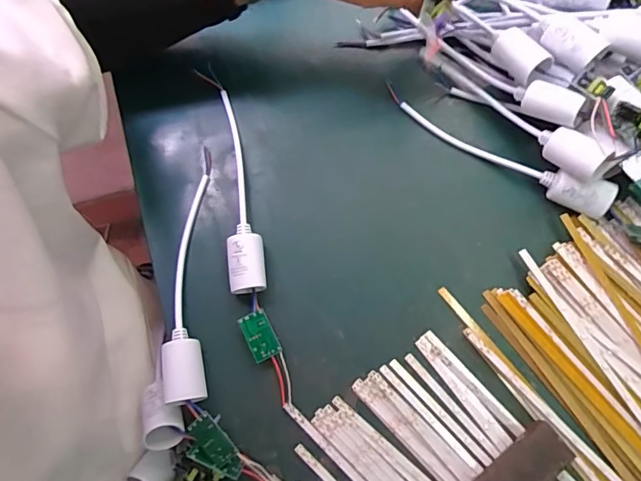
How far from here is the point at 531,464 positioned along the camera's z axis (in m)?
0.316

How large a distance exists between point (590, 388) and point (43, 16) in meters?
0.456

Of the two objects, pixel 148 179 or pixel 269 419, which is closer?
pixel 269 419

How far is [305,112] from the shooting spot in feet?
1.357

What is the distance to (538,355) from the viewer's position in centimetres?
35.0

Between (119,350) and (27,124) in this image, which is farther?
(119,350)

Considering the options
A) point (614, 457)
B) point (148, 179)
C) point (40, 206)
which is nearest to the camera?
point (40, 206)

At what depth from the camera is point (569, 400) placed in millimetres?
342

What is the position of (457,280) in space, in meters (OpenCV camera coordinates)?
(0.110, 0.033, 0.370)

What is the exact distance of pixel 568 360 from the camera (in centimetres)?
34.7

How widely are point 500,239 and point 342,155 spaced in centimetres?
15.0

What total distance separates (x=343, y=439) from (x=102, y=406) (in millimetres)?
167

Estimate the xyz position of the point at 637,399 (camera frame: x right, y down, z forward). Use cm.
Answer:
(23.2, 11.6, 33.7)

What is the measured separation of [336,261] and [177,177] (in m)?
0.155

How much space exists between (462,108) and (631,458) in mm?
302

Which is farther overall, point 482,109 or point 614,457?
point 482,109

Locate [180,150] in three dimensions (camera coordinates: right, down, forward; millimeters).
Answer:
(-122, -79, 402)

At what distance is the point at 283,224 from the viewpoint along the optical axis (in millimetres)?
385

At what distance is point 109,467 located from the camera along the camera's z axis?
30.1 centimetres

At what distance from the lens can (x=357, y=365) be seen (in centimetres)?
35.5

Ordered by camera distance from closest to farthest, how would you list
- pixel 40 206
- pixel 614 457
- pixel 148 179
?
pixel 40 206 → pixel 614 457 → pixel 148 179

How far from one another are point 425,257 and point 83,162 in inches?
31.38

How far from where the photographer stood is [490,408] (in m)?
0.344
